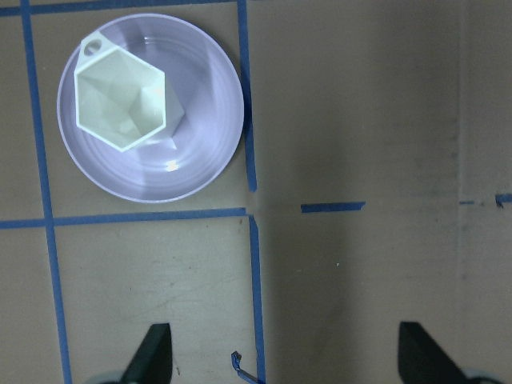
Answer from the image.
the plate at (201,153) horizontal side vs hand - Left
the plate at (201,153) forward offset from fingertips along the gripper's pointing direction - 0.262 metres
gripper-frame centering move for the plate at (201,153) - Left 0.076 metres, up 0.075 metres
